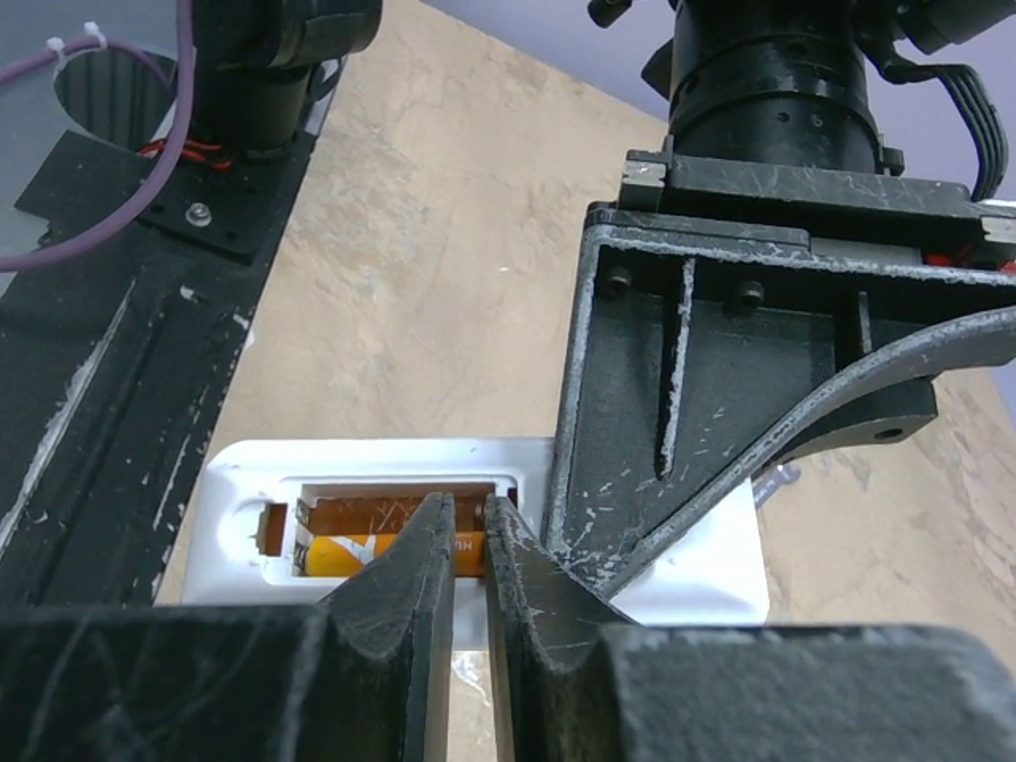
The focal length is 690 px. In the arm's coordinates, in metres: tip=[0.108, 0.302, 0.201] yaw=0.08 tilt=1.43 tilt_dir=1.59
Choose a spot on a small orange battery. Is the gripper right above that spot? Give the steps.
Small orange battery: pixel (338, 554)
Where the gripper would land: (296, 683)
Error right in the image ~ -0.021 m, ignoring height (the point only appears right of the landing spot because of the viewpoint)
Error up in the image ~ -0.004 m
Image right, in the arm's axes = (cos(yaw), sin(yaw)) = (cos(0.08), sin(0.08)) = (0.997, 0.080)
Image up, in the arm's axes = (-sin(yaw), cos(yaw)) = (-0.080, 0.997)
Move = error right * image right + error up * image up = -0.021 * (0.997, 0.080) + (-0.004) * (-0.080, 0.997) = (-0.021, -0.006) m
Target = tip + move = (0.108, 0.302) + (-0.021, -0.006) = (0.087, 0.296) m
Distance to move = sqrt((-0.021)**2 + (-0.006)**2) = 0.022 m
Lined up (within 0.02 m)? 0.022 >= 0.02, so no
